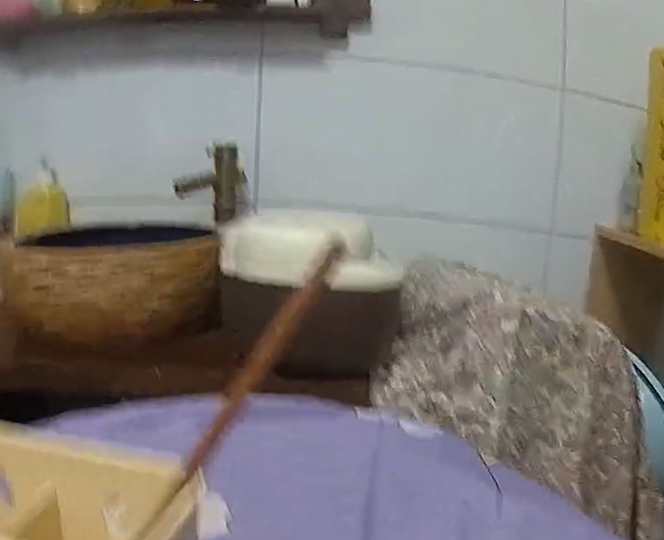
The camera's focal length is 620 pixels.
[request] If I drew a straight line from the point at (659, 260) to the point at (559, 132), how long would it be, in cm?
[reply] approximately 34.2 cm
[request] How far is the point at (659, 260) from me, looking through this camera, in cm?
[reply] approximately 119.6 cm
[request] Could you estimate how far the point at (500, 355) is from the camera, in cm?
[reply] approximately 74.6 cm
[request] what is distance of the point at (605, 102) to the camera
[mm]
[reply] approximately 1164 mm
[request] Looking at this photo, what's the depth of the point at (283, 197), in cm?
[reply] approximately 118.8 cm
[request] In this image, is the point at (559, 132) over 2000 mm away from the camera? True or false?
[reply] false
